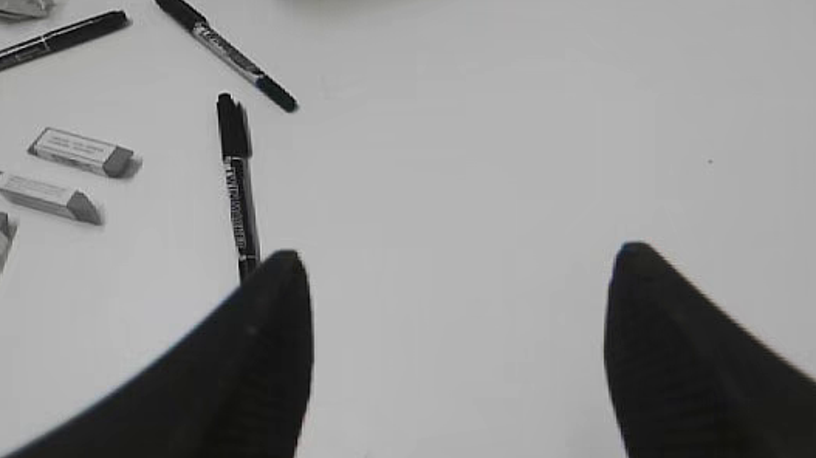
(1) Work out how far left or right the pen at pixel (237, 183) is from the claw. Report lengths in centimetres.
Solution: left 11.6
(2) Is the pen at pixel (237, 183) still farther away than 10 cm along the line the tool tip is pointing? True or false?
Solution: true
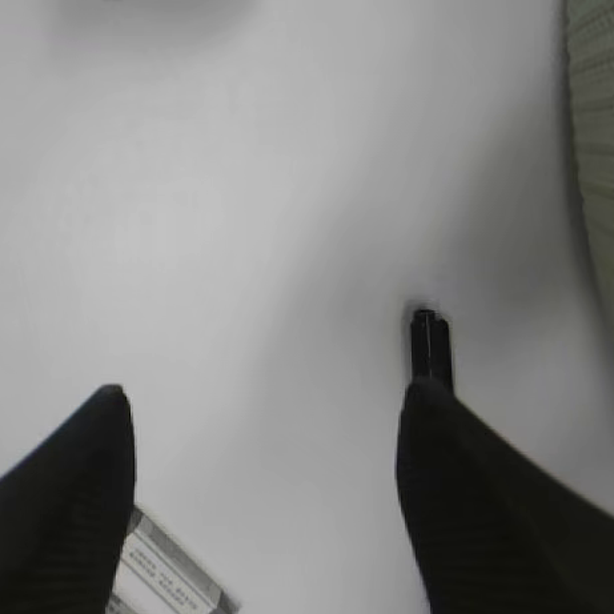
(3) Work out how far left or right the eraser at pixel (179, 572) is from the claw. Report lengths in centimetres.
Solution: left 3.3
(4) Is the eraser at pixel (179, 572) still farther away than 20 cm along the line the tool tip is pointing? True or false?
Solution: false
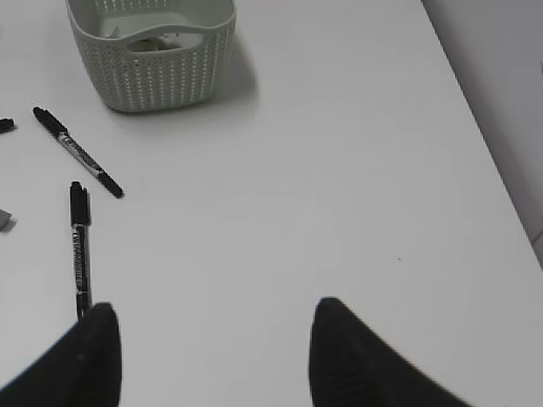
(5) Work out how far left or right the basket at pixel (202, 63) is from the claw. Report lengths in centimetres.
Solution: left 0.7
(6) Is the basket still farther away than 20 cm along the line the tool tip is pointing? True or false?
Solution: true
